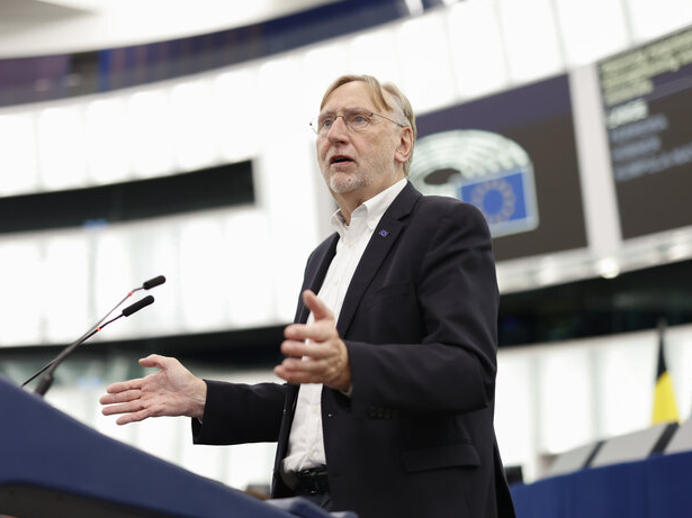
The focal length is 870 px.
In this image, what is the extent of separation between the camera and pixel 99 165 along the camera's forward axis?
52.8 feet

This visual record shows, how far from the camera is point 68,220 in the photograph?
1658cm

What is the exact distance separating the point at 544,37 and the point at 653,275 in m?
3.37

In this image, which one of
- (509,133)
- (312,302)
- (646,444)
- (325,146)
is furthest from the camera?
(509,133)

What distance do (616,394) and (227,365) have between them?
668 centimetres

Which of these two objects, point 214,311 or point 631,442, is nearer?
point 631,442

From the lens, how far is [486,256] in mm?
1683

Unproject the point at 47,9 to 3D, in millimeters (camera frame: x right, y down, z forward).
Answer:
(-6012, -5035, 17555)

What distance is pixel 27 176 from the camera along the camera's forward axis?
1647 cm

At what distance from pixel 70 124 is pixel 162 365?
607 inches

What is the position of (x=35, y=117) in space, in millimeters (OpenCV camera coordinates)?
(-5832, -2662, 16330)

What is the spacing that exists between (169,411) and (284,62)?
13177 mm

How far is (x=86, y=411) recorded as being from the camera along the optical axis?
14.7m

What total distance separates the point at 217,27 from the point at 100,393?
710 cm

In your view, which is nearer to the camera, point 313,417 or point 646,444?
point 313,417

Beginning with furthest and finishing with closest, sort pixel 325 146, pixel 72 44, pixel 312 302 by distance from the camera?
pixel 72 44 > pixel 325 146 > pixel 312 302

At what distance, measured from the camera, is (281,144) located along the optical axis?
572 inches

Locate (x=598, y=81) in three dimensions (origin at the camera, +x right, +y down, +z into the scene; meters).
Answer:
(2.98, -2.10, 10.35)

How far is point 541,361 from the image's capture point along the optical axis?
1230 cm

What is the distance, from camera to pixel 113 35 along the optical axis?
56.5 ft

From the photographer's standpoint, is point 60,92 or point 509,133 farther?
point 60,92

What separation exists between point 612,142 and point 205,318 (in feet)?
24.8

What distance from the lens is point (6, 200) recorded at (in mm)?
16839
